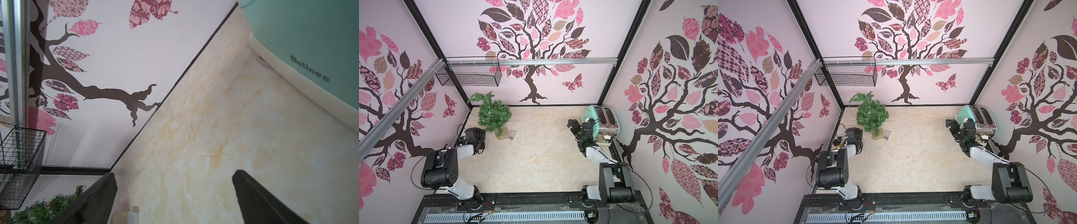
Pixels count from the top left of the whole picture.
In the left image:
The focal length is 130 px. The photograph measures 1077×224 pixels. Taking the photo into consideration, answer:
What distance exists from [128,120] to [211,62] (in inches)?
18.08

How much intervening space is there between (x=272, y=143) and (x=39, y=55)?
61.1 centimetres

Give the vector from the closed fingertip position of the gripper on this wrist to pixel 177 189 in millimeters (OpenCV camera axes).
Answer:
(4, 144, 225)

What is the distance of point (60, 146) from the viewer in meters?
0.623

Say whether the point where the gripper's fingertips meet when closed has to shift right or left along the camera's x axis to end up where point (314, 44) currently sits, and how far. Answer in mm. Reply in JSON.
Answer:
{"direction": "right", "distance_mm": 120}

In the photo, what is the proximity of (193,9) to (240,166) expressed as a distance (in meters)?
0.412

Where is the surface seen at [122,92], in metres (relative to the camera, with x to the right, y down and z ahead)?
(-0.215, -0.059, 0.518)

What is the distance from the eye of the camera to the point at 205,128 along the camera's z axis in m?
0.303

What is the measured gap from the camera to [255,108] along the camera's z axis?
0.227 m

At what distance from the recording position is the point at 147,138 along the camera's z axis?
536mm

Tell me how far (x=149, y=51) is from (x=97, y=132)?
45.5 cm

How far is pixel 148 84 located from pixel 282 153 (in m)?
0.453

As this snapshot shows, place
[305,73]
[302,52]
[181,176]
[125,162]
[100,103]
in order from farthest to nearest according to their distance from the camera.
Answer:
1. [125,162]
2. [100,103]
3. [181,176]
4. [305,73]
5. [302,52]

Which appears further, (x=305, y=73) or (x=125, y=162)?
(x=125, y=162)

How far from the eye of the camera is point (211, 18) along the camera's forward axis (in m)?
0.401

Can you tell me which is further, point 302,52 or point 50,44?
point 50,44

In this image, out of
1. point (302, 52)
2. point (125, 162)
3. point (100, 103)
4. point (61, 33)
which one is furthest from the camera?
point (125, 162)

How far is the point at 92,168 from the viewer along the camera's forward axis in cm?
80.9

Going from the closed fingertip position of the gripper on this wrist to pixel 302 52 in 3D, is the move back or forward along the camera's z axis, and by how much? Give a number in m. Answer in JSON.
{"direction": "forward", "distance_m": 0.031}

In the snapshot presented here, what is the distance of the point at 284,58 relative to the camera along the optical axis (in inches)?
6.52

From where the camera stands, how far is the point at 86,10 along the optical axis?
13.19 inches

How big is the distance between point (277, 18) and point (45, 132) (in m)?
0.720

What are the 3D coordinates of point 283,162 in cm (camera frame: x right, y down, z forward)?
(15.3, 7.2, 17.6)

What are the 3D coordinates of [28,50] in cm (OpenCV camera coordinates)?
(-39.3, -14.3, 33.6)

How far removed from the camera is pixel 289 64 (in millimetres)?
165

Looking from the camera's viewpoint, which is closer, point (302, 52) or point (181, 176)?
point (302, 52)

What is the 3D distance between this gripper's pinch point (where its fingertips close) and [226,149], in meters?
0.184
